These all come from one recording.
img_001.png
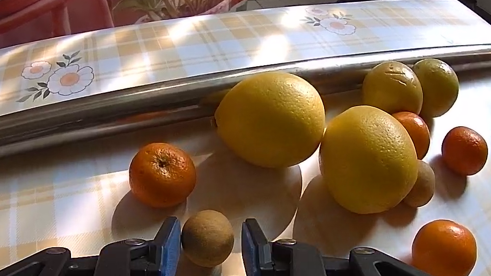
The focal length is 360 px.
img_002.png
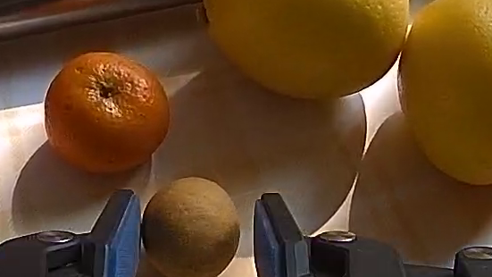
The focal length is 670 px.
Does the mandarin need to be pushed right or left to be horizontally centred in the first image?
Right
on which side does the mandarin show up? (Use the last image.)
Left
